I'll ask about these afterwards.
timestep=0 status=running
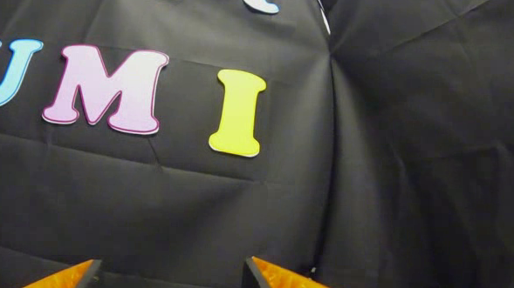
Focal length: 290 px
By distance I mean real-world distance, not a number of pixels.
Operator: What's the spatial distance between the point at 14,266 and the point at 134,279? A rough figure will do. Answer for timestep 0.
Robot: 340 millimetres
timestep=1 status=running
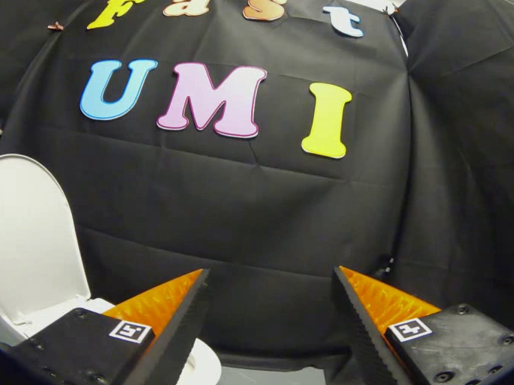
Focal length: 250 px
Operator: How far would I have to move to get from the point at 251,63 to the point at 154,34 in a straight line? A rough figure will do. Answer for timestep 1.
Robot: 500 millimetres
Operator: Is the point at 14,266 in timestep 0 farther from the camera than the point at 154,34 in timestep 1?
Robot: no
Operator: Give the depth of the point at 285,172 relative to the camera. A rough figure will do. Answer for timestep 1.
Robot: 748 millimetres
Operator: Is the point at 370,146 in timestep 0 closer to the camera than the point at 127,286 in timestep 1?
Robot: no
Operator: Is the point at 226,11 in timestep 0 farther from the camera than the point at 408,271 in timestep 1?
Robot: yes
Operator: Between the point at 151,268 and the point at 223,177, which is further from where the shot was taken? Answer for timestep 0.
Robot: the point at 223,177
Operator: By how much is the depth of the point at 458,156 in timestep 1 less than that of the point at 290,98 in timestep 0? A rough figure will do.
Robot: 328 millimetres
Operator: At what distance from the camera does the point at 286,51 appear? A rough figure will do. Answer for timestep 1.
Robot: 780 millimetres
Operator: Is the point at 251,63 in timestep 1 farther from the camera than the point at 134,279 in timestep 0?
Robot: yes
